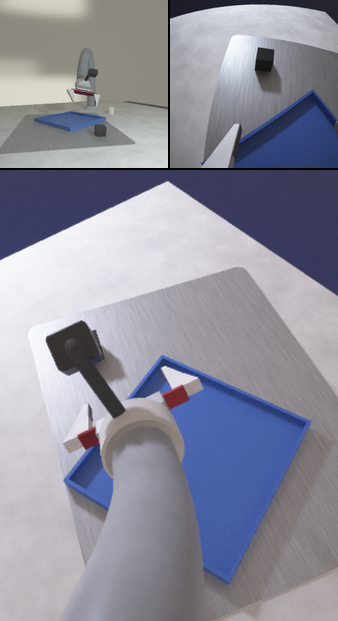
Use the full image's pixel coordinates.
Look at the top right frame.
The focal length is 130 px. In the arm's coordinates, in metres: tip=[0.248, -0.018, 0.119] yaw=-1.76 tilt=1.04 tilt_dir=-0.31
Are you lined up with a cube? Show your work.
Cube: pixel (264, 59)
Going straight down, the gripper lands at: (273, 138)
Error right in the image ≈ -0.020 m
Error up in the image ≈ 0.131 m
Image right, in the arm's axes = (cos(yaw), sin(yaw)) = (cos(-1.76), sin(-1.76)) = (-0.188, -0.982)
Image up, in the arm's axes = (-sin(yaw), cos(yaw)) = (0.982, -0.188)
Move = error right × image right + error up × image up = -0.020 × (-0.188, -0.982) + 0.131 × (0.982, -0.188) = (0.132, -0.005) m
Target = tip + move = (0.248, -0.018) + (0.132, -0.005) = (0.380, -0.023) m
Length of the move = √(0.132² + (-0.005)²) = 0.132 m
Lined up (within 0.02 m)? 0.132 ≥ 0.02, so no
